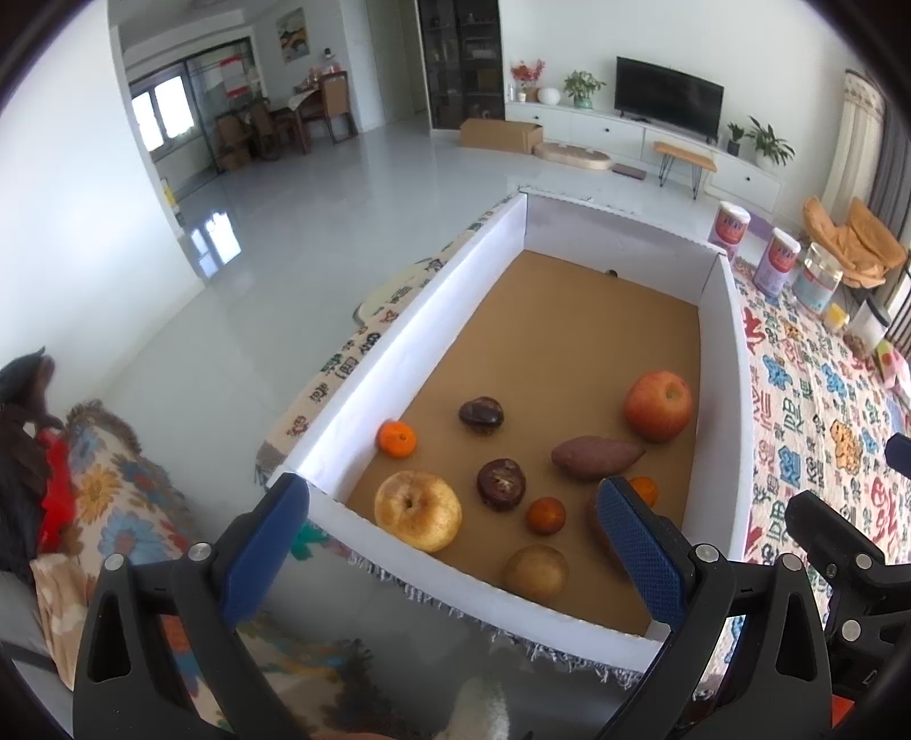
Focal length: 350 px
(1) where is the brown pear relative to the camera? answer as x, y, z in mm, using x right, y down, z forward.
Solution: (61, 140, 219)
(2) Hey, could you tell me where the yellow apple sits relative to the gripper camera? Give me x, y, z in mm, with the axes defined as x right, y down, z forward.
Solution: (-24, 98, 243)
